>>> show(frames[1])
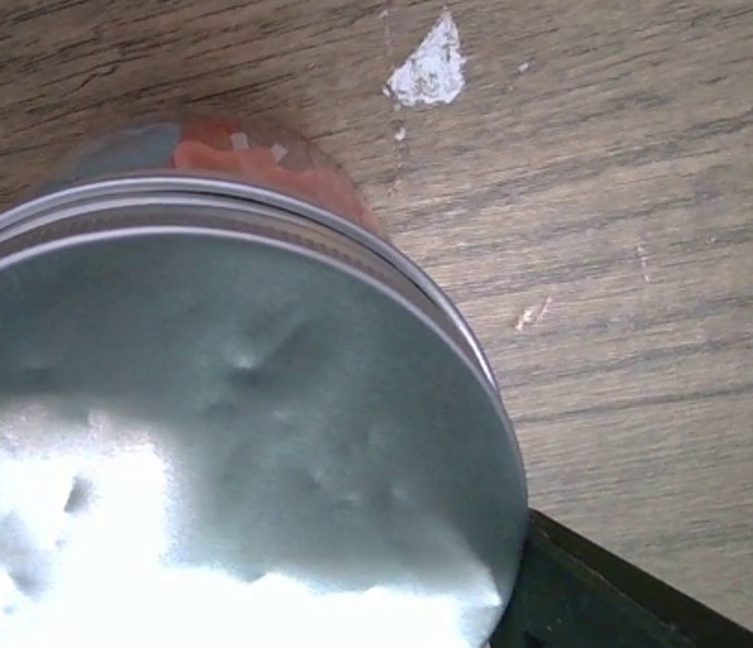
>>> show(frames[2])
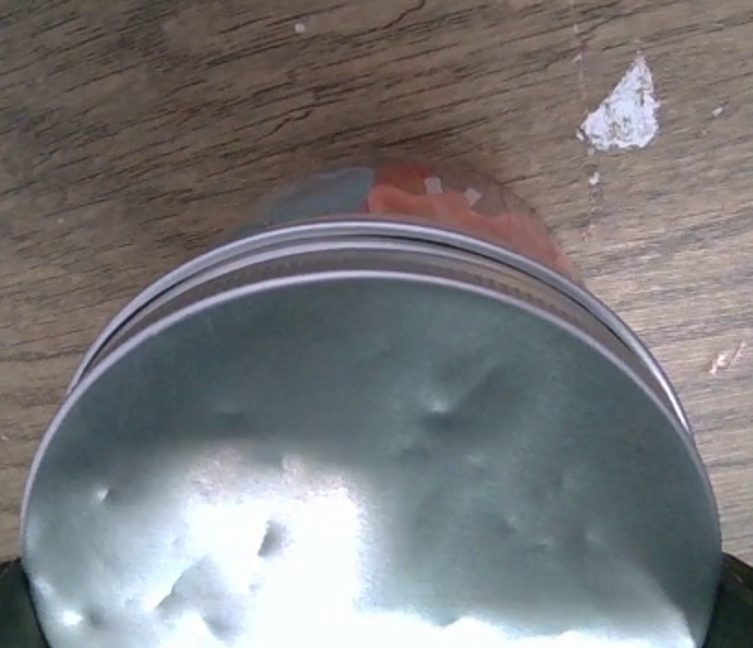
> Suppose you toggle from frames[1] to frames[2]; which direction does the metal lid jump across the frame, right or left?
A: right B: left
A
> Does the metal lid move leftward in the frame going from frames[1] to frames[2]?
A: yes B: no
B
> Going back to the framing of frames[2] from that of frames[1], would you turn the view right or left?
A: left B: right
A
